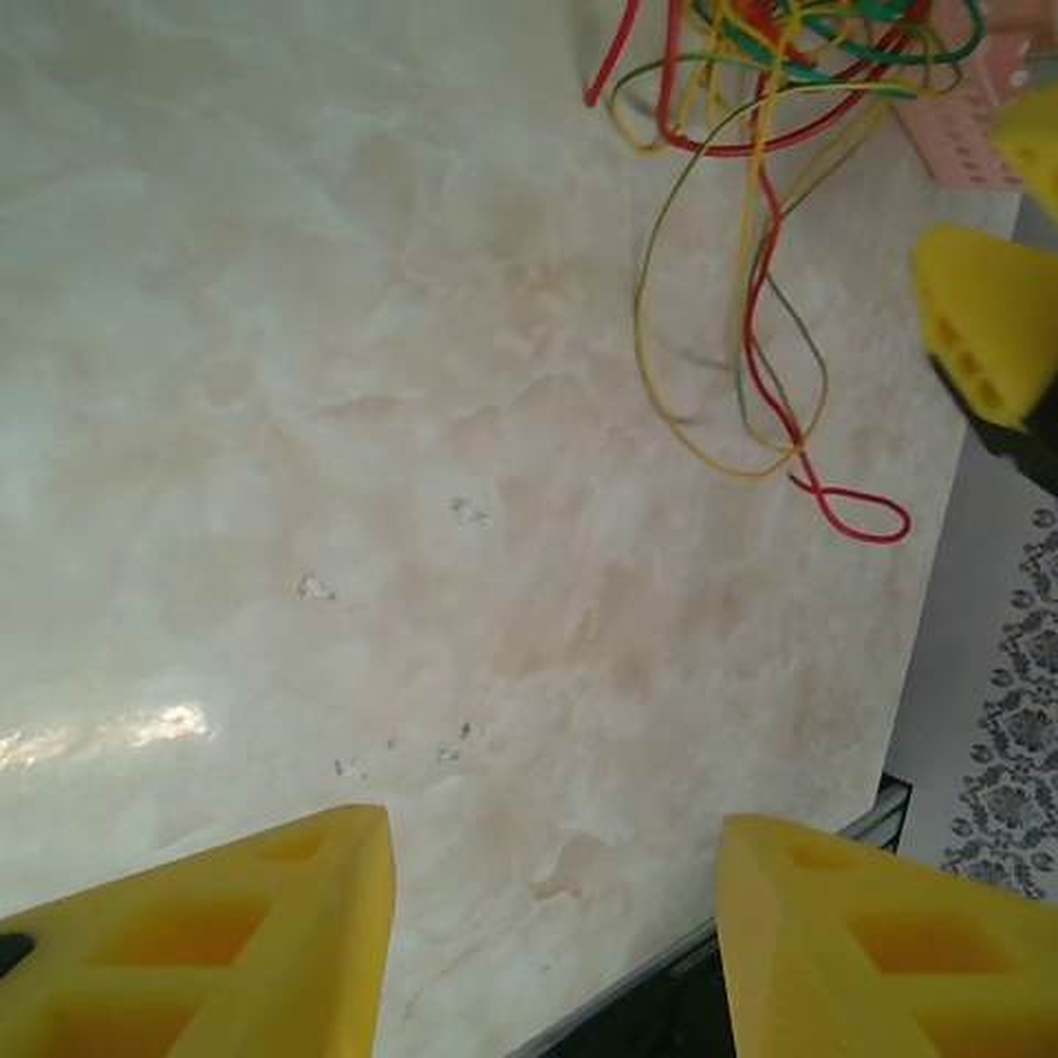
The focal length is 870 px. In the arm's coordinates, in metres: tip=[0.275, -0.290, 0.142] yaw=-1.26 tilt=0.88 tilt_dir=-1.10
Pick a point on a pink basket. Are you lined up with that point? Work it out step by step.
Pink basket: pixel (948, 131)
Where the gripper would land, going straight down: (70, 573)
Gap right in the picture ≈ 0.371 m
Gap up in the picture ≈ 0.111 m
Picture right, in the arm's axes = (cos(yaw), sin(yaw)) = (cos(-1.26), sin(-1.26)) = (0.306, -0.952)
Picture up, in the arm's axes = (-sin(yaw), cos(yaw)) = (0.952, 0.306)
Move = gap right × picture right + gap up × picture up = 0.371 × (0.306, -0.952) + 0.111 × (0.952, 0.306) = (0.219, -0.319) m
New position = tip + move = (0.275, -0.290) + (0.219, -0.319) = (0.494, -0.609) m
Length of the move = √(0.219² + (-0.319)²) = 0.387 m
Lined up (within 0.02 m)? 0.387 ≥ 0.02, so no
